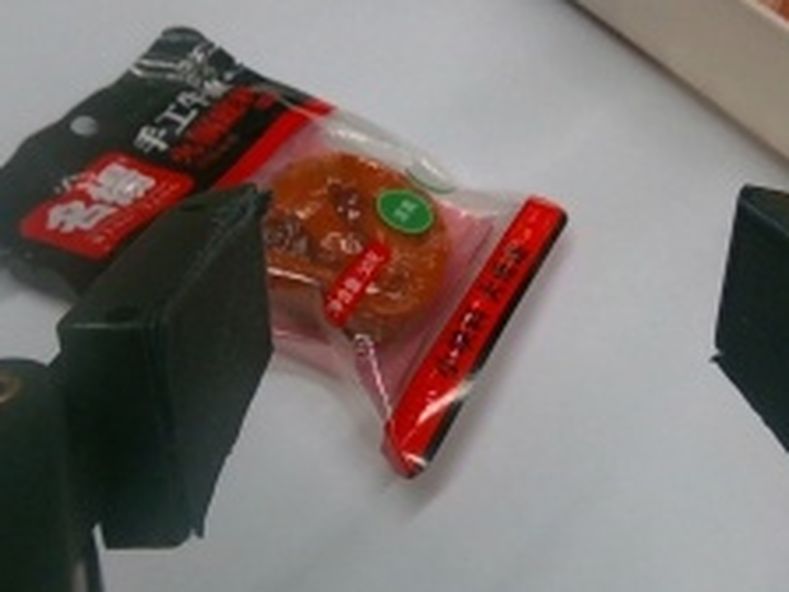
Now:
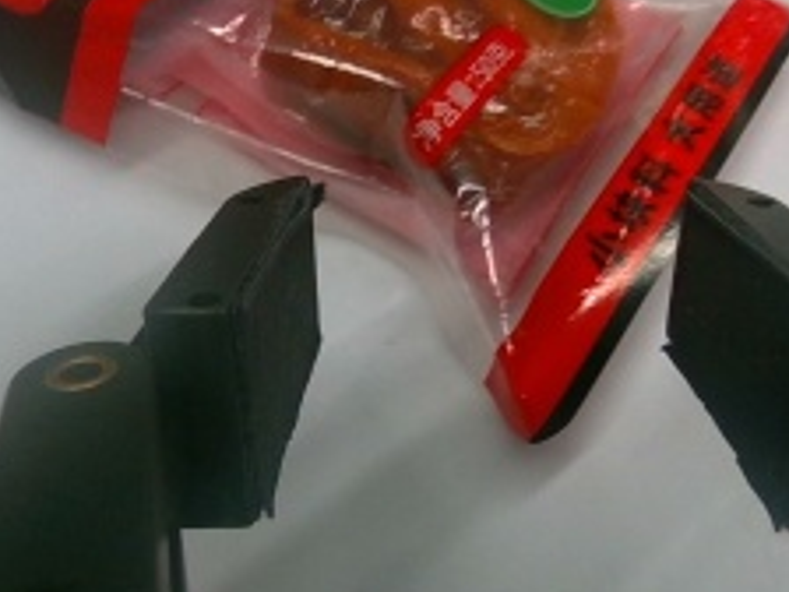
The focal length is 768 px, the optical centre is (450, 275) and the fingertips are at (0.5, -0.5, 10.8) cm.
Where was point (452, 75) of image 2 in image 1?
[347, 273]
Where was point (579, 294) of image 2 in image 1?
[431, 393]
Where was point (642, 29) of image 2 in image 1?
[467, 230]
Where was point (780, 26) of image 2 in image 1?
[552, 219]
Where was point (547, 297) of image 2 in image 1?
[412, 395]
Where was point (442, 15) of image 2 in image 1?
[340, 238]
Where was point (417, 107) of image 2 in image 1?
[328, 293]
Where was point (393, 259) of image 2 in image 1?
[321, 383]
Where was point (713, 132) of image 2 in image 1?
[509, 289]
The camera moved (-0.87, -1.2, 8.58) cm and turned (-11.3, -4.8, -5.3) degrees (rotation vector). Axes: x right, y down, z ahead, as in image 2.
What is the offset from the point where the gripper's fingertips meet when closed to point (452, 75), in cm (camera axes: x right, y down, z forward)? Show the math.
Match in image 1: (347, 273)
Lens distortion: small
With the camera's turn undone = (347, 273) rotated by (11.3, 4.8, 5.3) degrees = (418, 113)
Disparity in y = 113 - 75 = 38 px
Pixels from centre = 113 - 275 = -162 px
Depth = (focal length * move down - pixels from centre * move ahead) / disparity = (768 * (-1.2) - (-162) * 8.58) / 38 = (-921.6 - (-1389.96)) / 38 = 468.36 / 38 = 12.3 cm
Right of the camera = (x - centre x) * depth / focal length = (452 - 450) * 12.3 / 768 = 0.0 cm
Down from the camera = (y - centre y) * depth / focal length = (75 - 275) * 12.3 / 768 = -3.2 cm
Offset = (right, down, depth) - fingertips = (0.0, -3.2, 12.3) - (0.5, -0.5, 10.8) = (-0.5, -2.7, 1.5) cm
Between the fingers? no
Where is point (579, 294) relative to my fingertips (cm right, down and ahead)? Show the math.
Match in image 1: (431, 393)
Lens distortion: small
With the camera's turn undone = (431, 393) rotated by (11.3, 4.8, 5.3) degrees = (492, 242)
Disparity in x = 492 - 579 = -87 px
Pixels from centre = 492 - 450 = 42 px
Depth = (focal length * move right - pixels from centre * move ahead) / disparity = (768 * (-0.87) - 42 * 8.58) / (-87) = (-668.16 - 360.36) / (-87) = -1028.52 / (-87) = 11.8 cm
Right of the camera = (x - centre x) * depth / focal length = (579 - 450) * 11.8 / 768 = 2.0 cm
Down from the camera = (y - centre y) * depth / focal length = (294 - 275) * 11.8 / 768 = 0.3 cm
Offset = (right, down, depth) - fingertips = (2.0, 0.3, 11.8) - (0.5, -0.5, 10.8) = (1.5, 0.8, 1.0) cm
Between the fingers? maybe
